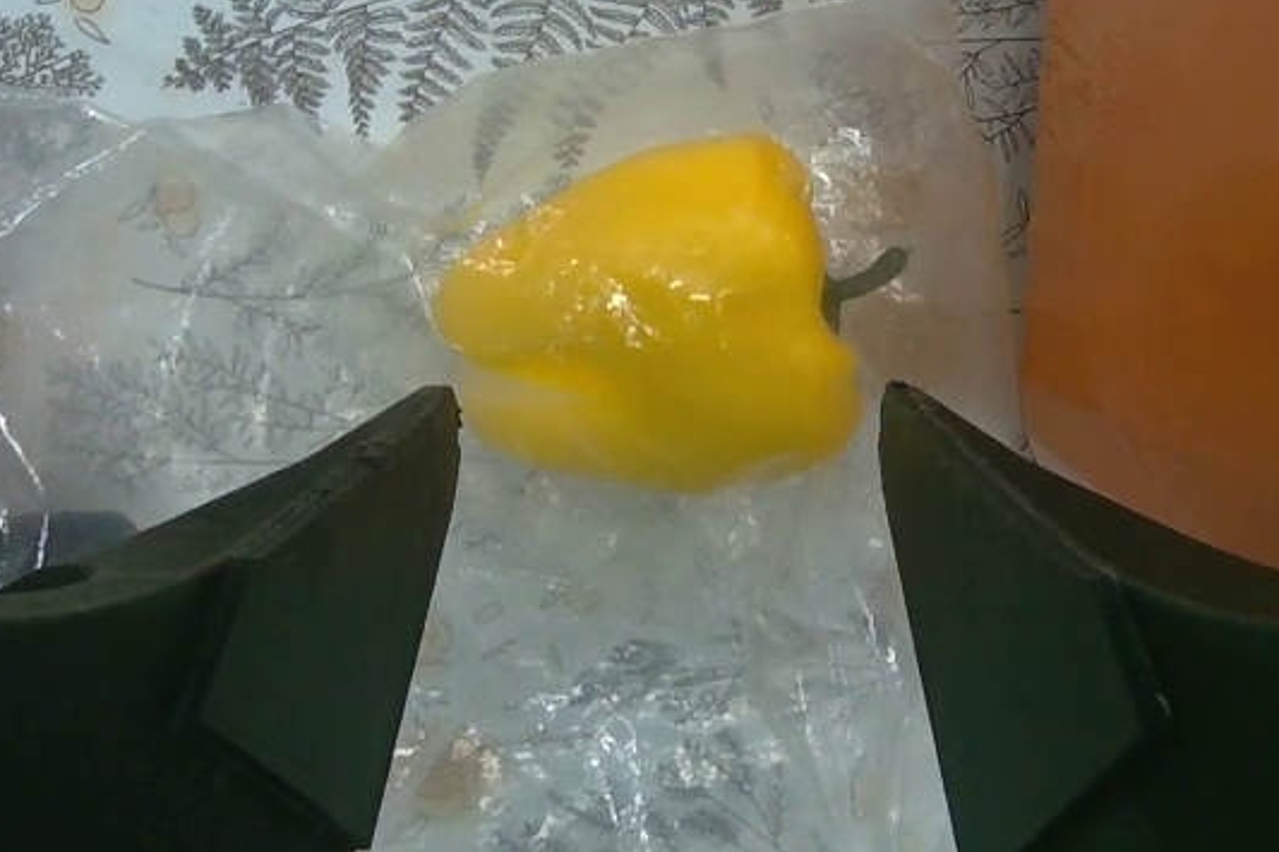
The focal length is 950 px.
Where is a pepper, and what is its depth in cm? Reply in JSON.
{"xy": [639, 327], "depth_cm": 18.7}
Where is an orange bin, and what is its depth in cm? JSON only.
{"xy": [1232, 373], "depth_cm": 13.4}
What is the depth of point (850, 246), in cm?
24.8
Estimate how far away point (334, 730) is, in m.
0.10
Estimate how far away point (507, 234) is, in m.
0.20
